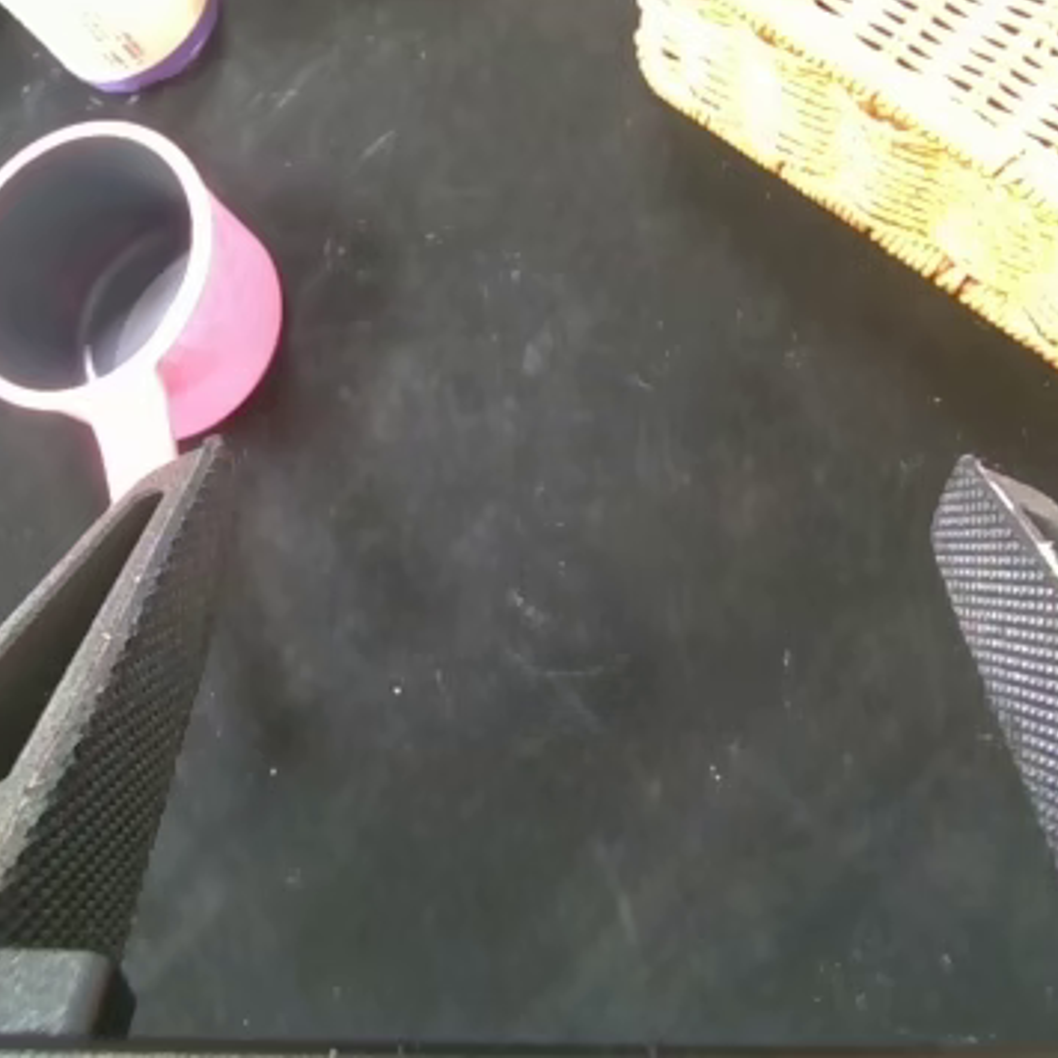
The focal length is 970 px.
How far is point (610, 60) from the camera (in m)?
0.304
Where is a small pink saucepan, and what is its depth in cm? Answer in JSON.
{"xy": [114, 289], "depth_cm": 34.1}
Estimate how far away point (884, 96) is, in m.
0.209
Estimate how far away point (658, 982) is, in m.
0.249
